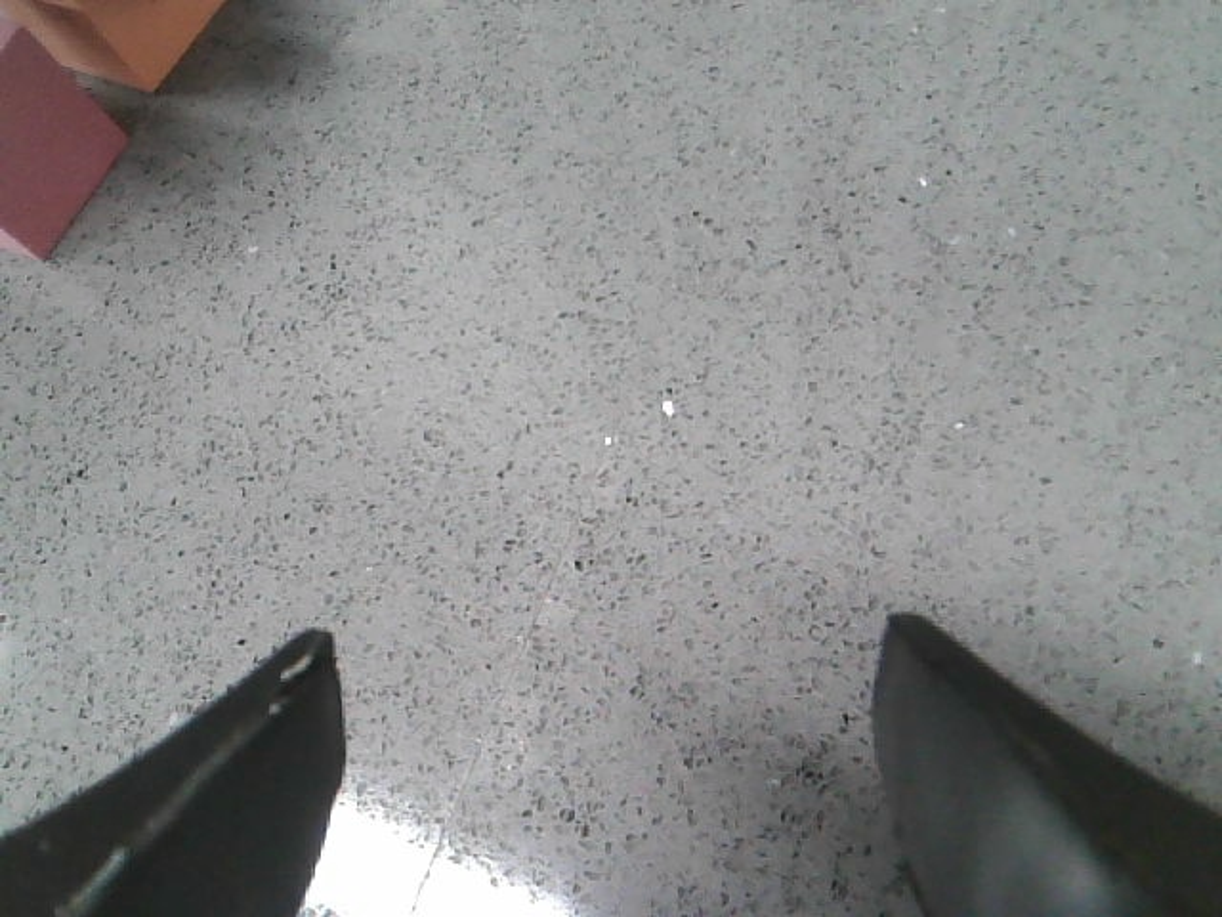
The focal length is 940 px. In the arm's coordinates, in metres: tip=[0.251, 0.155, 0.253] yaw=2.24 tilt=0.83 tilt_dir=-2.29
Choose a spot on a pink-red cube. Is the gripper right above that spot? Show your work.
Pink-red cube: pixel (50, 155)
Spot straight below the gripper: (739, 800)
Gap right in the image ≈ -0.226 m
Gap up in the image ≈ 0.223 m
Image right, in the arm's axes = (cos(yaw), sin(yaw)) = (cos(2.24), sin(2.24)) = (-0.620, 0.784)
Image up, in the arm's axes = (-sin(yaw), cos(yaw)) = (-0.784, -0.620)
Move = gap right × image right + gap up × image up = -0.226 × (-0.620, 0.784) + 0.223 × (-0.784, -0.620) = (-0.035, -0.315) m
Goal = tip + move = (0.251, 0.155) + (-0.035, -0.315) = (0.216, -0.160) m
Length of the move = √((-0.035)² + (-0.315)²) = 0.317 m
Lined up (within 0.02 m)? 0.317 ≥ 0.02, so no
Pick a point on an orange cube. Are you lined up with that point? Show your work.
Orange cube: pixel (126, 33)
Spot straight below the gripper: (739, 800)
Gap right in the image ≈ -0.204 m
Gap up in the image ≈ 0.275 m
Image right, in the arm's axes = (cos(yaw), sin(yaw)) = (cos(2.24), sin(2.24)) = (-0.620, 0.784)
Image up, in the arm's axes = (-sin(yaw), cos(yaw)) = (-0.784, -0.620)
Move = gap right × image right + gap up × image up = -0.204 × (-0.620, 0.784) + 0.275 × (-0.784, -0.620) = (-0.089, -0.330) m
Goal = tip + move = (0.251, 0.155) + (-0.089, -0.330) = (0.162, -0.175) m
Length of the move = √((-0.089)² + (-0.330)²) = 0.342 m
Lined up (within 0.02 m)? 0.342 ≥ 0.02, so no
